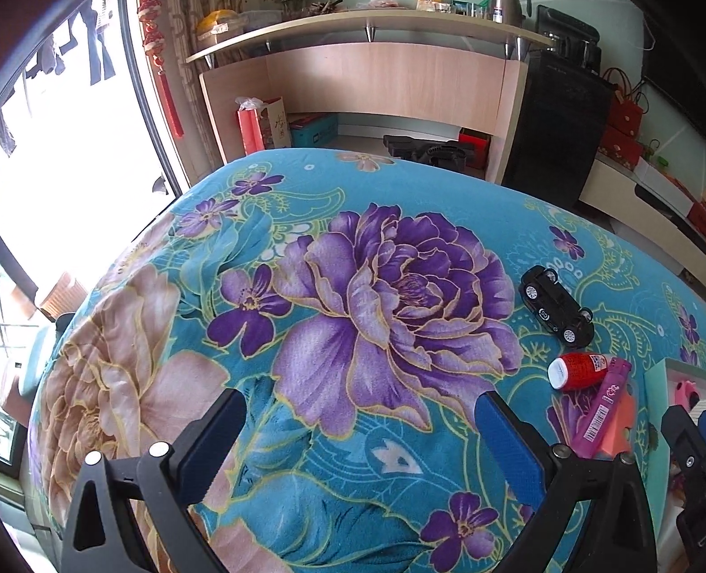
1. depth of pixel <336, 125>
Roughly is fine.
The depth is 146 centimeters.
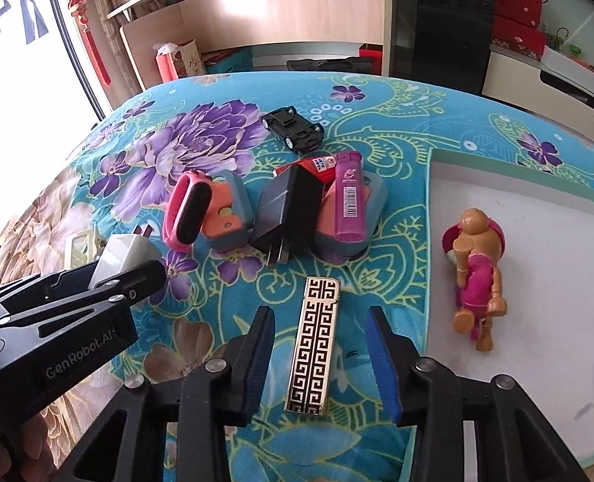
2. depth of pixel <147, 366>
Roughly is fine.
The depth is 15 centimeters.
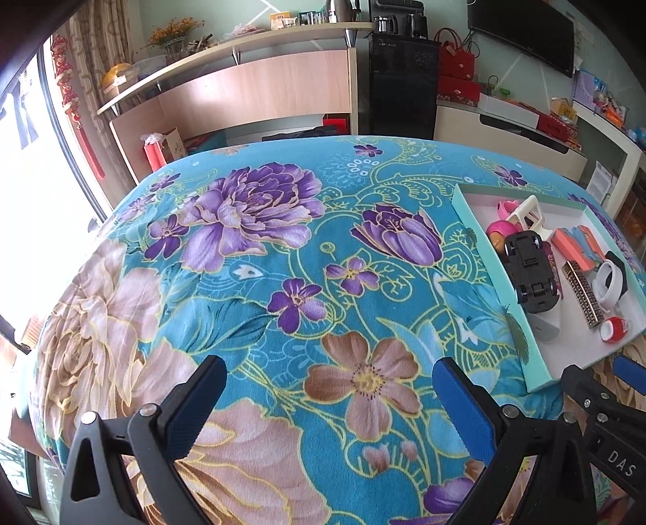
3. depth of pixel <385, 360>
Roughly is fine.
The depth is 16 centimeters.
